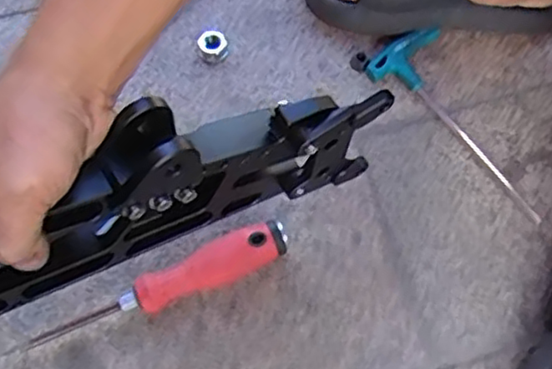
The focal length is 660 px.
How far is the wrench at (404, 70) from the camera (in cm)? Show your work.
Edge pixels: (352, 56), (541, 219)
Actual size across the line of sight ≈ 21.5 cm
Size in the image = √((541 − 352)² + (219 − 56)²) = 250 px
Distance = focal length × actual size / size in the image = 660 × 21.5 / 250 = 56.8 cm
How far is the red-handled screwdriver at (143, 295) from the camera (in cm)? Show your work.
Edge pixels: (24, 350), (282, 223)
Actual size across the line of sight ≈ 20.7 cm
Size in the image = √((282 − 24)² + (350 − 223)²) = 288 px
Distance = focal length × actual size / size in the image = 660 × 20.7 / 288 = 47.4 cm
